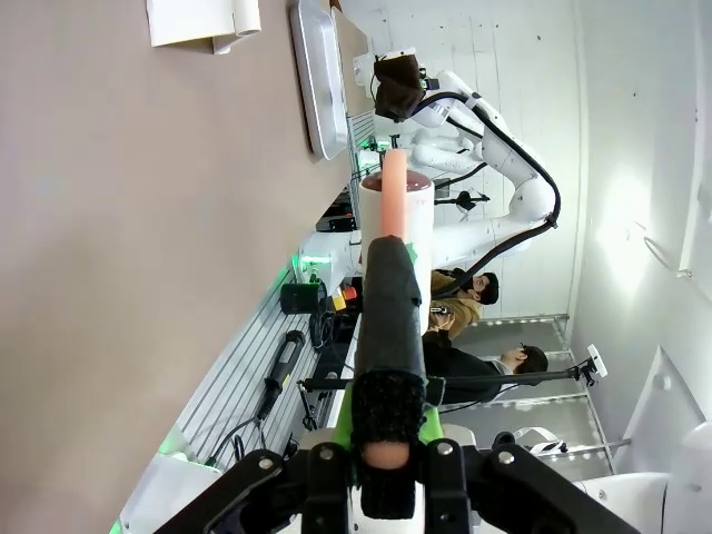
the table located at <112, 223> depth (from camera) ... 277mm
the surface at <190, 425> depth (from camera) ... 571mm
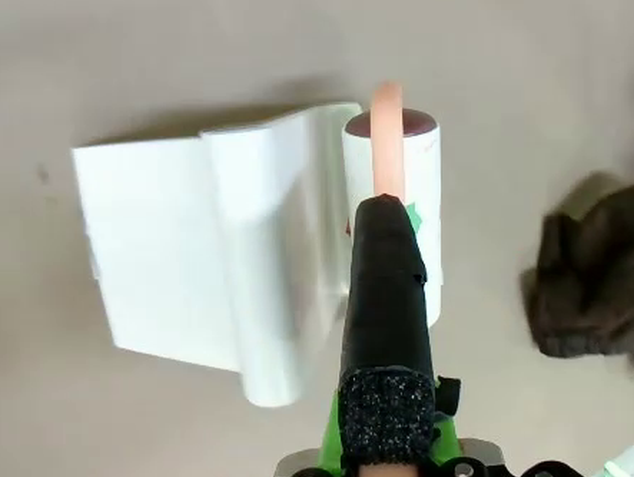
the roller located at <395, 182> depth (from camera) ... 177mm
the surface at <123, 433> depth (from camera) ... 269mm
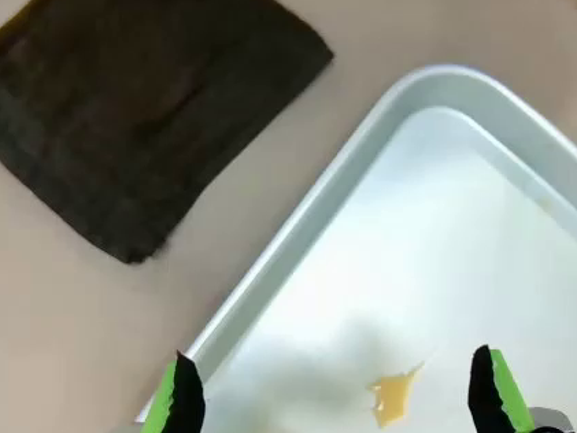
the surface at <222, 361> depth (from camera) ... 235mm
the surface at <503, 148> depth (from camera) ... 272mm
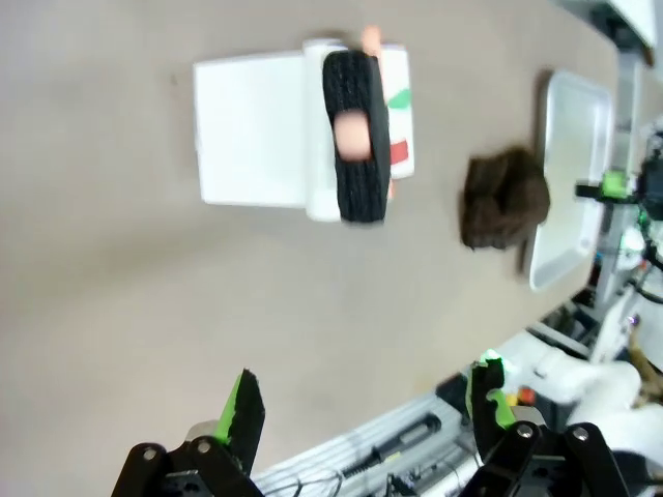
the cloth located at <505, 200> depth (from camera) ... 423mm
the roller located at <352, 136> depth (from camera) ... 152mm
